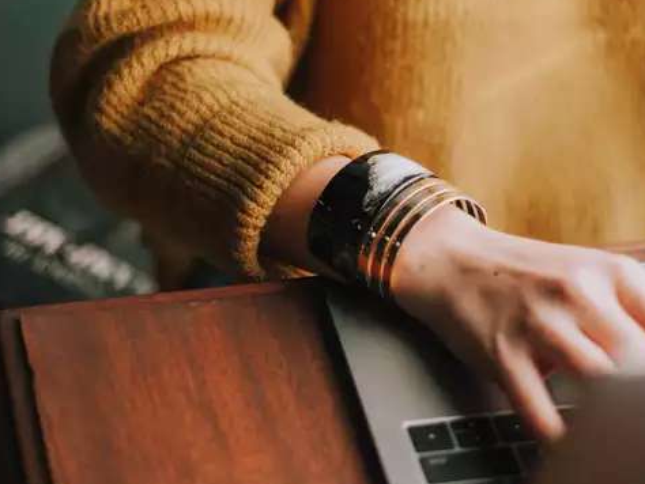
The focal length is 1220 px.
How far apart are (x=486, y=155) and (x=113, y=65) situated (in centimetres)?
30

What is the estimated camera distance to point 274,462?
548 millimetres

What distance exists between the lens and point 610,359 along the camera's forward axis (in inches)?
22.7

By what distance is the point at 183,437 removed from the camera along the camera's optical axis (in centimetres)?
56

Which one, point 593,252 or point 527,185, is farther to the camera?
point 527,185

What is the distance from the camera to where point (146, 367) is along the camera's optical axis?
58 cm

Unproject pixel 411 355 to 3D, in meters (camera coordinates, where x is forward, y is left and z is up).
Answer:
(0.60, -0.04, -0.06)

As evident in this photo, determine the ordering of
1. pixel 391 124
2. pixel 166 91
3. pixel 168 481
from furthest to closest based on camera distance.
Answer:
pixel 391 124 > pixel 166 91 > pixel 168 481

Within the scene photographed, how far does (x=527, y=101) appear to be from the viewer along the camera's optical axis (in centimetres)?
90

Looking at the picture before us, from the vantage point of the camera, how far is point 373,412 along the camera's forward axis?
0.57 meters

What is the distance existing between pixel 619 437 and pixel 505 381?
0.63 ft

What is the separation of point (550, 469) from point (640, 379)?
0.15 feet

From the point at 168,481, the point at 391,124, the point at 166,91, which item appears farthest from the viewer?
the point at 391,124

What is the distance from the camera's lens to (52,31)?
5.59 feet

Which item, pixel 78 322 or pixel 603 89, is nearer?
pixel 78 322

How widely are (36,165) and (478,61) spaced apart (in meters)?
0.79

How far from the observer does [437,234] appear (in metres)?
0.64

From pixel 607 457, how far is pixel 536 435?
0.17 metres

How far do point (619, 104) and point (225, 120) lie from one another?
0.37m

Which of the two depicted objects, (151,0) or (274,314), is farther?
(151,0)

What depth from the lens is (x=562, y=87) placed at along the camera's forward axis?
906mm

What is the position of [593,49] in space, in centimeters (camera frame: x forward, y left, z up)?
(90, -20, 14)

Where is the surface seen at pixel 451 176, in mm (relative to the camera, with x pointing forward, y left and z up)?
(894, -95, 49)
